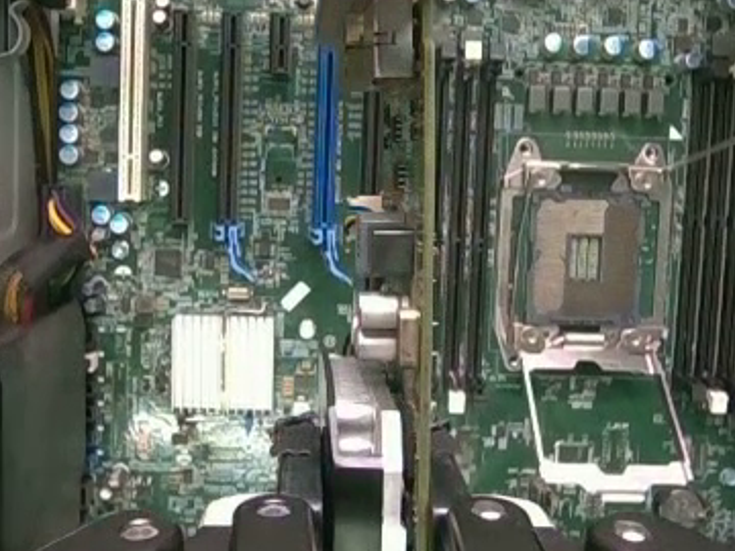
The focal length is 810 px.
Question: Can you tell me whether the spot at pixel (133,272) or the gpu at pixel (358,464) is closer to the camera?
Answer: The gpu at pixel (358,464) is nearer the lens.

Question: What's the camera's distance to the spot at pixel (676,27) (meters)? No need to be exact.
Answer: Estimated at 0.35 m.

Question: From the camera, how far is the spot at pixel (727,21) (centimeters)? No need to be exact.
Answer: Estimated at 35 cm.

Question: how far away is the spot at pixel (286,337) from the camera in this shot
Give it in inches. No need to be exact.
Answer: The camera is 14 in from the spot at pixel (286,337).

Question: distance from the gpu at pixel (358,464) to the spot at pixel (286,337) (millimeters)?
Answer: Approximately 234 mm.

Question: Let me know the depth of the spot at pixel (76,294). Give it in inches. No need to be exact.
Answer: 13 in.

